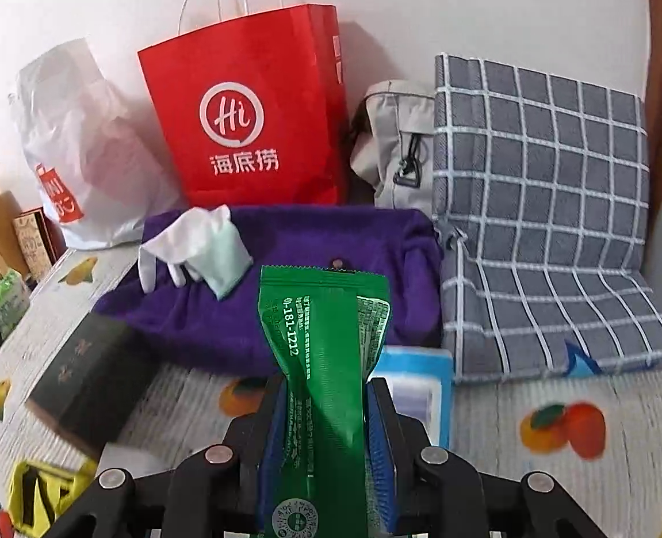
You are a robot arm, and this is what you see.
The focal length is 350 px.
**How far away does the point at (372, 15) sit from the point where this was shot?**
38.5cm from the camera.

**The point at (132, 21) or the point at (415, 277), farther from camera?**
The point at (132, 21) is farther.

**Depth estimate for the point at (301, 431), please.**
9.7cm from the camera.

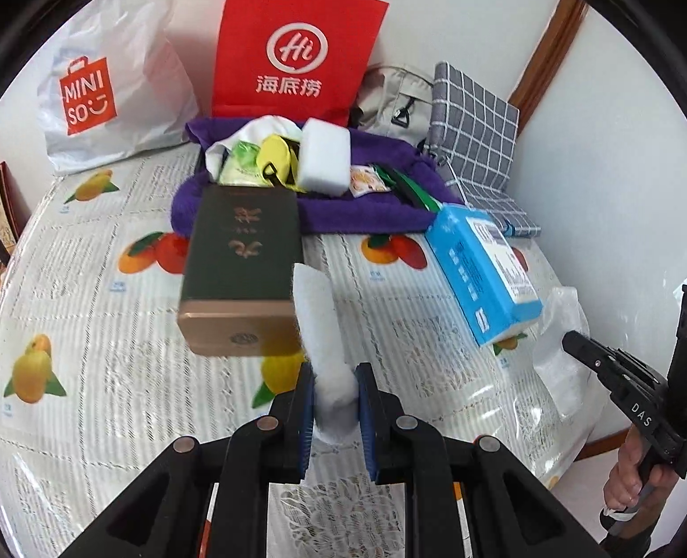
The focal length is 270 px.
**How far away does the point at (165, 157) sit from the point where this was shot?**
29.3cm from the camera.

**The point at (530, 306) or the point at (508, 440), farther from camera?**
The point at (530, 306) is farther.

**Depth estimate for the point at (489, 429), please.**
20.4cm from the camera.

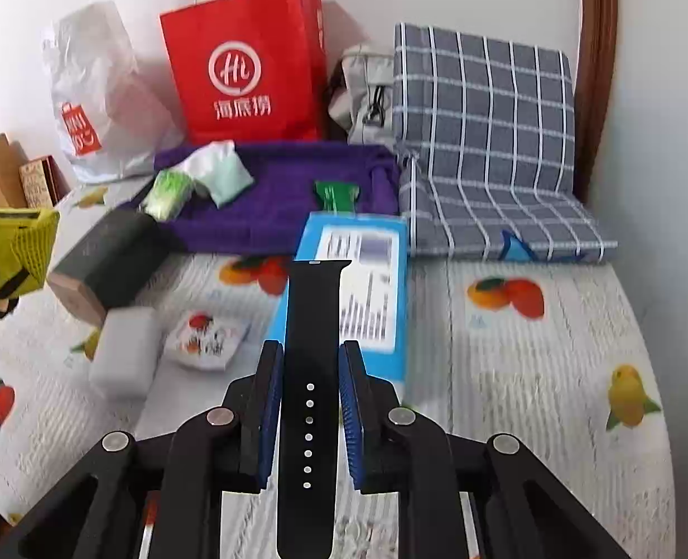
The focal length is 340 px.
**How far away does the point at (584, 345) sit from the point where this was shot?**
26.4cm from the camera.

**The point at (508, 19) or the point at (512, 310), farther from camera?**
The point at (508, 19) is farther.

**Depth estimate for the point at (602, 209), please.**
49.7cm from the camera.

